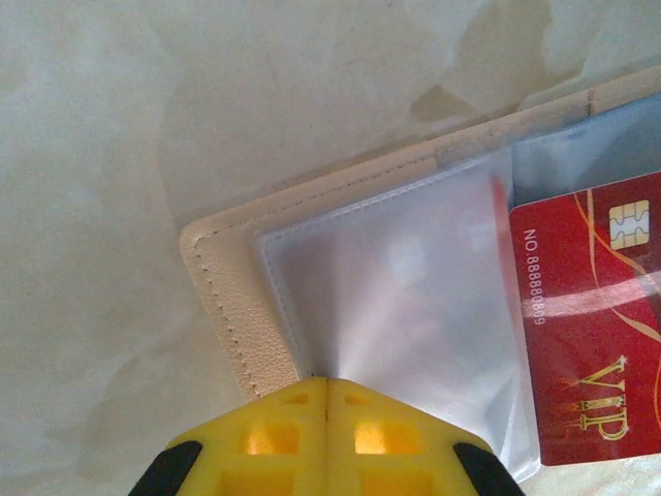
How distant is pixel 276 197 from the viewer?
8.6cm

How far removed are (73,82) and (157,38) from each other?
16 mm

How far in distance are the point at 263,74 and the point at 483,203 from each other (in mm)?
57

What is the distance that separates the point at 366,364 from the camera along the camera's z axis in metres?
0.097

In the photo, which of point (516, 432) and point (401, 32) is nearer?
point (401, 32)

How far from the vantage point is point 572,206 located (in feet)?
0.307

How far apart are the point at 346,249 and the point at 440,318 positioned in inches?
1.22

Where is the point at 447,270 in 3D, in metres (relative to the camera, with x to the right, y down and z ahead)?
(0.030, 0.005, 0.097)

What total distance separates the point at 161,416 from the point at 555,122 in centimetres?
11.9

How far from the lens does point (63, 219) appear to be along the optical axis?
0.076 m

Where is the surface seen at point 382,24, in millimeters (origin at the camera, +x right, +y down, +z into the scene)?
(12, -46, 82)

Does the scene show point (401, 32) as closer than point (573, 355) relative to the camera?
Yes

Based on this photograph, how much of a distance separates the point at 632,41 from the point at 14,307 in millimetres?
152

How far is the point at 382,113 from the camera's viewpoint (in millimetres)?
87

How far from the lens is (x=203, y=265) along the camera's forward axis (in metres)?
0.086

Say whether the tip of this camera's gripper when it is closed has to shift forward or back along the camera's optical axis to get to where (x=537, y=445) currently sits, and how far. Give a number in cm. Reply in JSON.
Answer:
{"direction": "forward", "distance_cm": 2.6}

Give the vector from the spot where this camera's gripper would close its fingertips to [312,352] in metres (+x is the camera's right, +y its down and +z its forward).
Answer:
(-0.003, -0.011, 0.000)

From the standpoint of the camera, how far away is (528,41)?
0.092m

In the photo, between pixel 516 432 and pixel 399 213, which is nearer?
pixel 399 213

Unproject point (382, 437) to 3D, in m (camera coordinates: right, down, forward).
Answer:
(0.011, 0.033, 0.072)

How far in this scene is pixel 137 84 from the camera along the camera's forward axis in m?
0.073

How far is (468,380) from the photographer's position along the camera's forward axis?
108mm

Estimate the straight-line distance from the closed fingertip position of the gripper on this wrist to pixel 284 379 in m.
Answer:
0.011

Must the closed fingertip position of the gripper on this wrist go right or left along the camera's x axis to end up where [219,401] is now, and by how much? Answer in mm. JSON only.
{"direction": "left", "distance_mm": 26}

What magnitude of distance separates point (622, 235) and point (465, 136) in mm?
44
